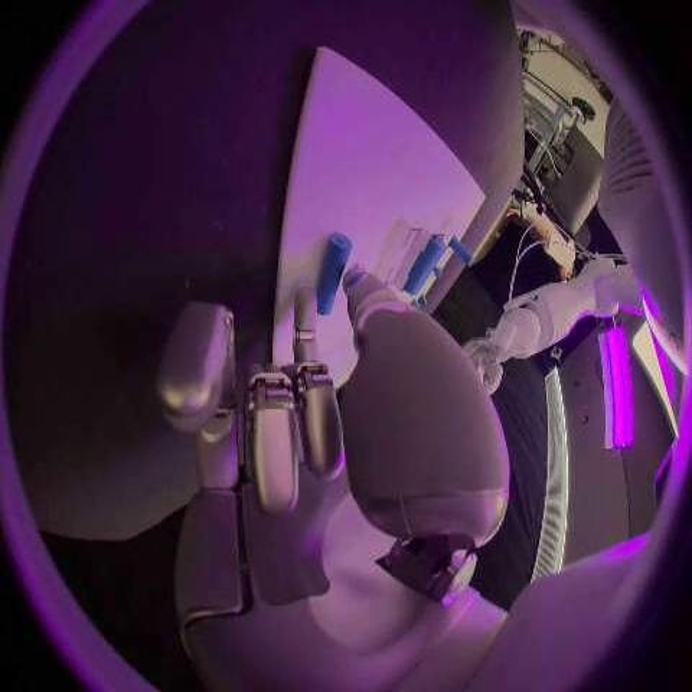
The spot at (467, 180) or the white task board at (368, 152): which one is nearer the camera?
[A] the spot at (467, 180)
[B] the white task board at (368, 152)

B

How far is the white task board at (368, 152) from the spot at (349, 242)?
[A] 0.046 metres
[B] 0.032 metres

A

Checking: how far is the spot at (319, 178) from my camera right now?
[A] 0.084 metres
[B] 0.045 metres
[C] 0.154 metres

A

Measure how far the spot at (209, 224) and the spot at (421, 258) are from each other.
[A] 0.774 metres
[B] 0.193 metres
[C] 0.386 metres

B

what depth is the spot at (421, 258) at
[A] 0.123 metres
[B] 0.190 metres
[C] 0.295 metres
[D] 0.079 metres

B

